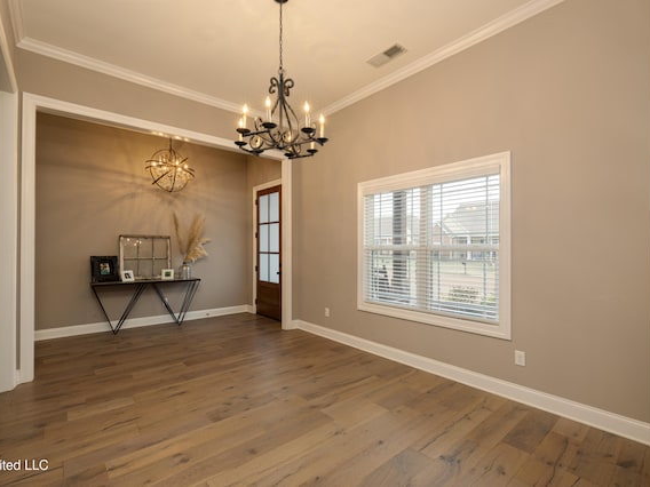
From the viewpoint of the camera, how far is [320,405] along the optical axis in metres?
2.71

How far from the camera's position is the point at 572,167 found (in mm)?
2566

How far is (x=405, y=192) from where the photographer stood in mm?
3742

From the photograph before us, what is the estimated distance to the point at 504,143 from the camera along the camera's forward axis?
2.93 metres

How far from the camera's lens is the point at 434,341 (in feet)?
11.3

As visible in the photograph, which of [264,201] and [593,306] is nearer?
[593,306]

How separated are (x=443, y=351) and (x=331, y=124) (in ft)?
10.5

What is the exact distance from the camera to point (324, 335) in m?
4.71

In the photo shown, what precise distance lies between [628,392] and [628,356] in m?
0.25

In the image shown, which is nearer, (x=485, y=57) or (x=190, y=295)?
(x=485, y=57)

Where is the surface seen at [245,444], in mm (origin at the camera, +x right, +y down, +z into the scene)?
(-519, 1303, 2168)

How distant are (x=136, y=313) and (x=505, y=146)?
5413mm

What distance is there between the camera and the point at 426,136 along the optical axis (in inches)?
138

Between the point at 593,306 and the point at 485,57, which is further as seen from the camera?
the point at 485,57

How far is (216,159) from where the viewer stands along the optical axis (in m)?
6.09

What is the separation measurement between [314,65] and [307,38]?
0.50 metres

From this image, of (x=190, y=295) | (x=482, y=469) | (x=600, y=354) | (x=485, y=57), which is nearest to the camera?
(x=482, y=469)

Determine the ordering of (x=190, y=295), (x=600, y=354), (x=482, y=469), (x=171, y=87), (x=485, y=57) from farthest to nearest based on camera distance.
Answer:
(x=190, y=295) → (x=171, y=87) → (x=485, y=57) → (x=600, y=354) → (x=482, y=469)

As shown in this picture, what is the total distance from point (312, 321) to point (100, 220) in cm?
353

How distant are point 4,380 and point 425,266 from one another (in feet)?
13.1

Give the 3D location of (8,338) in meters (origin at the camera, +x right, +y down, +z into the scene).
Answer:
(-2.75, 0.83, 2.84)

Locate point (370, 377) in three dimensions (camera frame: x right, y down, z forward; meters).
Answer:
(0.44, 1.31, 3.30)

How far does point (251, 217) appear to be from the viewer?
644cm
